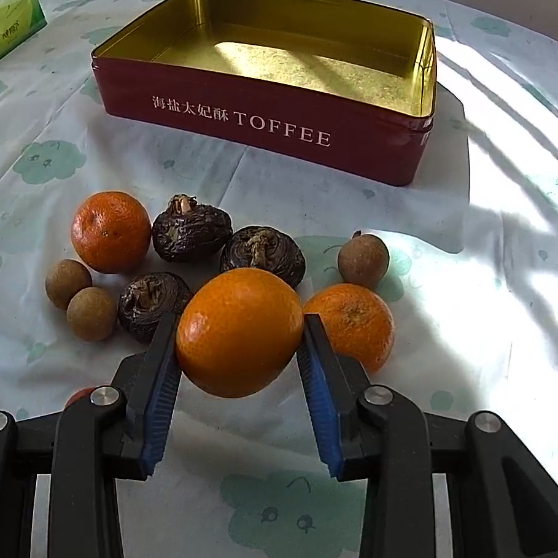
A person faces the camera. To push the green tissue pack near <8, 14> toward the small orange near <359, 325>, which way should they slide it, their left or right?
Left
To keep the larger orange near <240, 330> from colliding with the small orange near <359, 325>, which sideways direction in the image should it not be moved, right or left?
Right
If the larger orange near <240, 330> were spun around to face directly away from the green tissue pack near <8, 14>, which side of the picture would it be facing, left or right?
Right
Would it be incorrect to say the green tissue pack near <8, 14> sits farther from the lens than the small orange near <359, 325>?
No
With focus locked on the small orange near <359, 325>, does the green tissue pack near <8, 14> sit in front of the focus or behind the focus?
Behind the focus
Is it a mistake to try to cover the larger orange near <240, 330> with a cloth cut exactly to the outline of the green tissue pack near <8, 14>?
No
